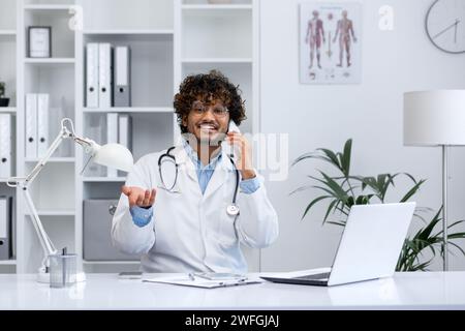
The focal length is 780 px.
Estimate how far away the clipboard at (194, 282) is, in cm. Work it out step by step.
Edge pixels: (141, 279), (261, 283)
Real size ≈ 34.4 cm
Apparent size = √((261 - 141)² + (283 - 279)²) = 120 px
Depth = focal length · real size / apparent size = 780 · 34.4 / 120 = 223.6 cm
